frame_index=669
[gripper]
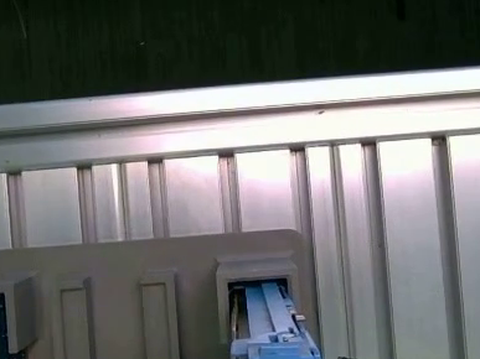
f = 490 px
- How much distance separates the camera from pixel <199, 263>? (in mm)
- about 262 mm
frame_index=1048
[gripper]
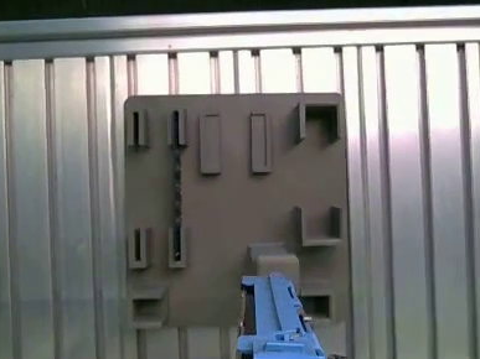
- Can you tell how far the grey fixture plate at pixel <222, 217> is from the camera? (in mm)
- about 456 mm
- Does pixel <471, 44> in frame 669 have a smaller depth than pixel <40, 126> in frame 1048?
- no
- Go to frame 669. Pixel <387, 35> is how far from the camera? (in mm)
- about 1090 mm
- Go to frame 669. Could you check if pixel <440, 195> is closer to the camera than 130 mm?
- no
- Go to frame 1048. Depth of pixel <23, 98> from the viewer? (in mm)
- about 469 mm
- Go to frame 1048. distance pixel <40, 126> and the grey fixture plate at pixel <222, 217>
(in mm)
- about 194 mm
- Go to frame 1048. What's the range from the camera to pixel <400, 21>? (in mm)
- about 470 mm
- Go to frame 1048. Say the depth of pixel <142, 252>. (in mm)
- about 437 mm
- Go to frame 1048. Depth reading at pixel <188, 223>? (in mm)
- about 457 mm
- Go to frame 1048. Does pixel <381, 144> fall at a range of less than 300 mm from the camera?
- no
